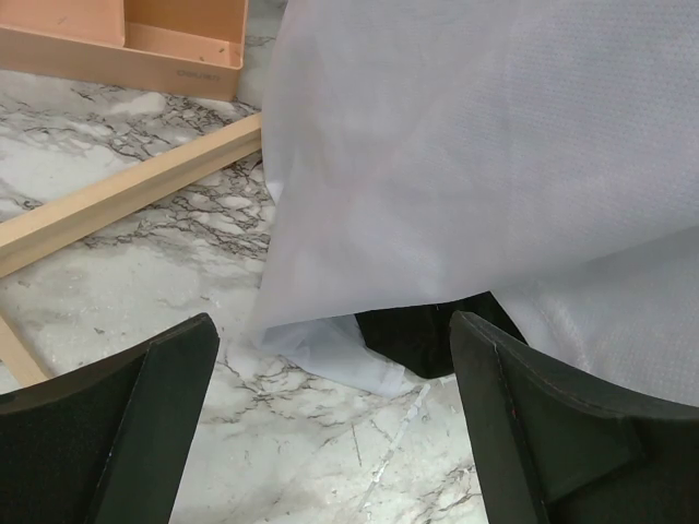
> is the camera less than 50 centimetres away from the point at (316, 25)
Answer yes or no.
yes
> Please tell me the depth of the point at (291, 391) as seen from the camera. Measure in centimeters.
32.0
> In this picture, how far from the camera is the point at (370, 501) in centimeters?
32.2
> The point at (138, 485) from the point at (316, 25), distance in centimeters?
21.3
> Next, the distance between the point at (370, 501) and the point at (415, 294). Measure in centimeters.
22.1
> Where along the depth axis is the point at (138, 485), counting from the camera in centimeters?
9.4
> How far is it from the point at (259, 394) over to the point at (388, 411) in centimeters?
10.6
